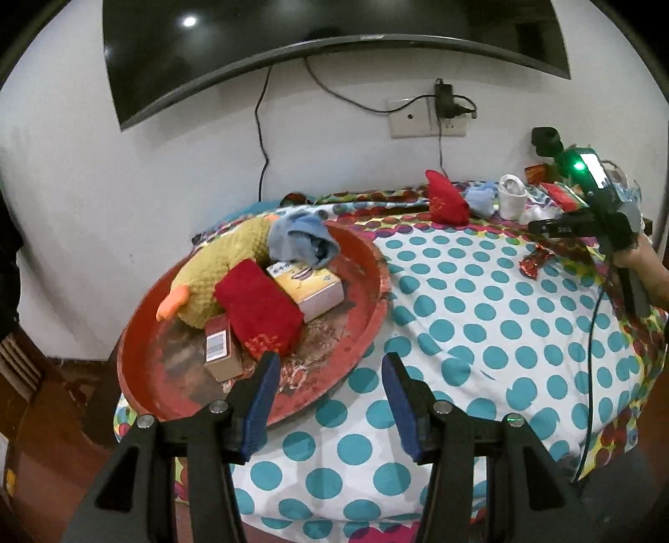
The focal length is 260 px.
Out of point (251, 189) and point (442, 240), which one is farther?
point (251, 189)

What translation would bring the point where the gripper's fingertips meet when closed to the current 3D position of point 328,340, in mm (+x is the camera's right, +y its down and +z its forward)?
(-2, 13, 104)

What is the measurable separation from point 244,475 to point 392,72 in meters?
0.607

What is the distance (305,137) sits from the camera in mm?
434

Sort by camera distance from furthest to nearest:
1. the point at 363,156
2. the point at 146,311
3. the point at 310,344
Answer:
the point at 363,156 > the point at 146,311 > the point at 310,344

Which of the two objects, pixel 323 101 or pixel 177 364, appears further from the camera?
pixel 323 101

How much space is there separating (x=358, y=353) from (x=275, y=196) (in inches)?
17.14

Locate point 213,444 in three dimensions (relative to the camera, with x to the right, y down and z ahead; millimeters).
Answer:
(-33, 44, 58)

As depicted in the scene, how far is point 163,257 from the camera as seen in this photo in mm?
589

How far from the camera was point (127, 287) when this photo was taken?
0.653m

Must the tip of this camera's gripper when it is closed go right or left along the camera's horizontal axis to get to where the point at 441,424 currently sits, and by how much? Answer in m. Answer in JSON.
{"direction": "right", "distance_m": 0.035}

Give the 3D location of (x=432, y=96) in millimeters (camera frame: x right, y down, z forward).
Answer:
(201, -376, 368)

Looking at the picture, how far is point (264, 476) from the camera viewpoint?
0.468 feet

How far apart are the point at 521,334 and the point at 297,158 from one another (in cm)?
47.4

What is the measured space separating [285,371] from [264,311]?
0.184 ft

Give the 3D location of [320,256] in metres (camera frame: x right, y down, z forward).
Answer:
(-0.010, -0.035, 0.272)

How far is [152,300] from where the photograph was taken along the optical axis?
30.2 cm

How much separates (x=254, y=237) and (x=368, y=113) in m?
0.333

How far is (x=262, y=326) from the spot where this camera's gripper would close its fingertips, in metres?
0.098

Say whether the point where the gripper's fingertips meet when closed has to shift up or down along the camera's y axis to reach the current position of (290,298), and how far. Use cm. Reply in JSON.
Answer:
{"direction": "up", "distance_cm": 2.5}

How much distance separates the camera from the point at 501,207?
0.345 m

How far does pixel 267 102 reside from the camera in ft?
1.256

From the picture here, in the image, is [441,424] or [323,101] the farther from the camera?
[323,101]

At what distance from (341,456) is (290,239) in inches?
7.99

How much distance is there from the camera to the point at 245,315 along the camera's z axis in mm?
212

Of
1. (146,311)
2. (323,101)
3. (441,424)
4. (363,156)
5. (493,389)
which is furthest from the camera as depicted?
(363,156)

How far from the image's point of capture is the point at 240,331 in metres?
0.214
